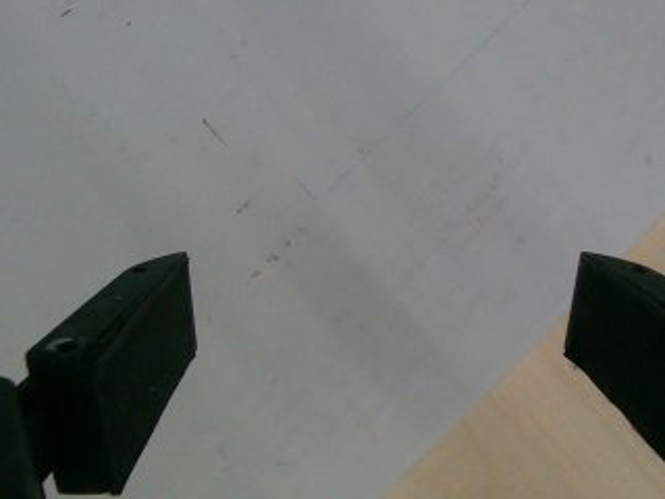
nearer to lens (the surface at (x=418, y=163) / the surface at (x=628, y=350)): the surface at (x=628, y=350)
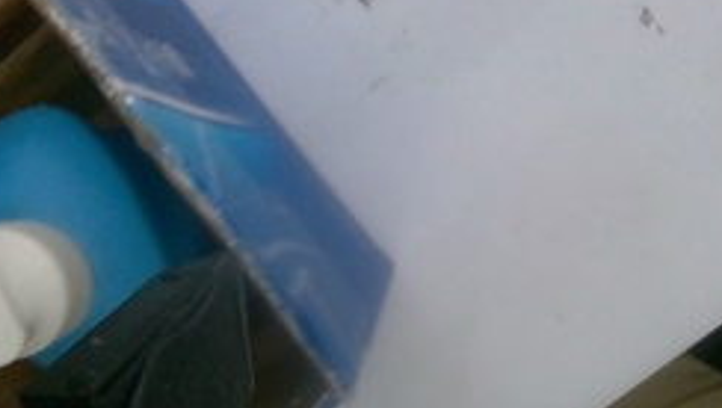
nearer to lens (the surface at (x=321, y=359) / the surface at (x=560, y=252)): the surface at (x=321, y=359)
